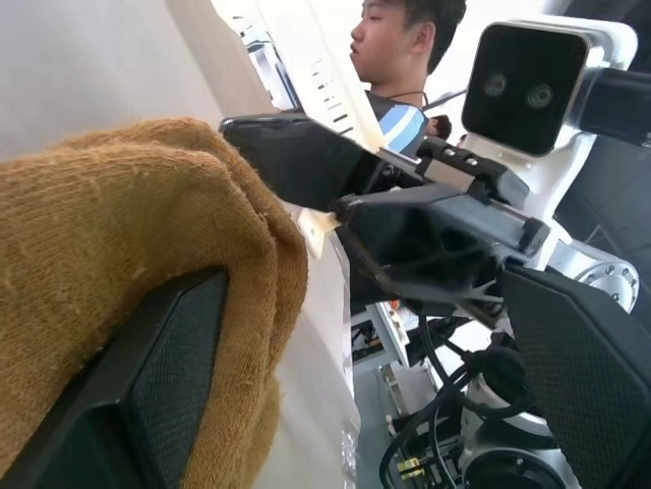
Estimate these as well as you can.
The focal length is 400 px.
1. I want to know how far the surface at column 330, row 67 is from the sock located at column 122, row 234. (in metres) No need to be exact.
As the crow flies, the surface at column 330, row 67 to the sock located at column 122, row 234 is 0.26 meters.
2. Estimate depth: the person located at column 403, row 50. (in metres) No need to be exact.
The distance between the lens and the person located at column 403, row 50 is 0.84 meters.
3. Between the surface at column 54, row 84 and the sock located at column 122, row 234, which is nearer the lens?
Of the sock located at column 122, row 234 and the surface at column 54, row 84, the lower depth value goes to the sock located at column 122, row 234.
4. Tell me the distance from the camera to the surface at column 186, row 330. (in metres) No need to be exact.
Relative to the camera, the surface at column 186, row 330 sits at a depth of 0.08 meters.
5. Looking from the camera, how much further away is the surface at column 488, row 38 than the surface at column 216, row 377 (metres)? No need to be exact.
Behind the surface at column 216, row 377, at a greater camera distance, sits the surface at column 488, row 38, by 0.05 meters.
